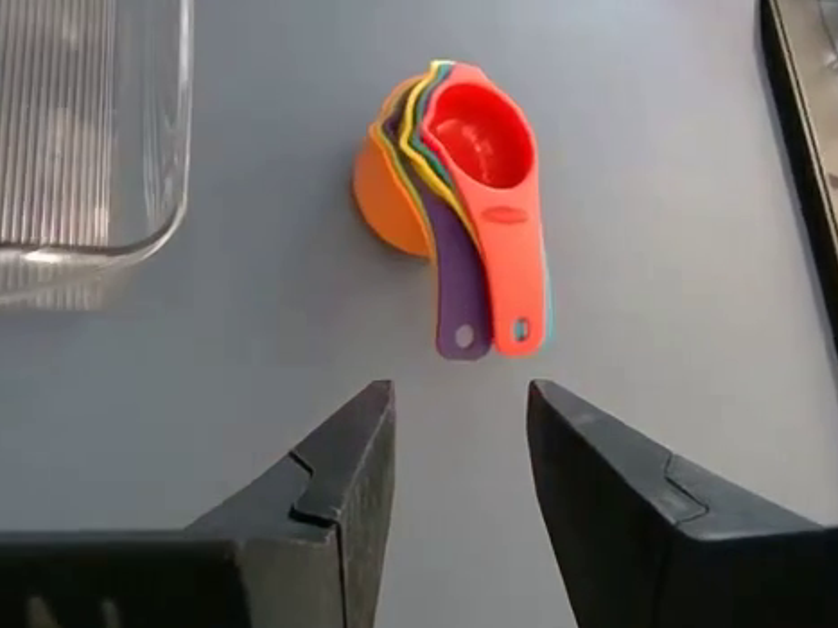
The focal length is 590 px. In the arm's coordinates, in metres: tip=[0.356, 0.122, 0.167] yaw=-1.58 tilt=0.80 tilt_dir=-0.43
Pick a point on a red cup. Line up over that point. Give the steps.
Red cup: at (481, 137)
Going straight down, the gripper lands at: (304, 481)
Offset right in the image ≈ 0.068 m
Offset up in the image ≈ 0.163 m
Image right, in the arm's axes = (cos(yaw), sin(yaw)) = (cos(-1.58), sin(-1.58)) = (-0.009, -1.000)
Image up, in the arm's axes = (-sin(yaw), cos(yaw)) = (1.000, -0.009)
Move = offset right × image right + offset up × image up = 0.068 × (-0.009, -1.000) + 0.163 × (1.000, -0.009) = (0.162, -0.069) m
Target = tip + move = (0.356, 0.122) + (0.162, -0.069) = (0.518, 0.053) m
Distance to move = √(0.162² + (-0.069)²) = 0.176 m
Lined up already (within 0.02 m)? 0.176 ≥ 0.02, so no
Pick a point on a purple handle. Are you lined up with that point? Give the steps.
Purple handle: at (458, 289)
Going straight down, the gripper lands at: (304, 481)
Offset right in the image ≈ 0.055 m
Offset up in the image ≈ 0.081 m
Image right, in the arm's axes = (cos(yaw), sin(yaw)) = (cos(-1.58), sin(-1.58)) = (-0.009, -1.000)
Image up, in the arm's axes = (-sin(yaw), cos(yaw)) = (1.000, -0.009)
Move = offset right × image right + offset up × image up = 0.055 × (-0.009, -1.000) + 0.081 × (1.000, -0.009) = (0.081, -0.056) m
Target = tip + move = (0.356, 0.122) + (0.081, -0.056) = (0.437, 0.066) m
Distance to move = √(0.081² + (-0.056)²) = 0.098 m
Lined up (within 0.02 m)? 0.098 ≥ 0.02, so no
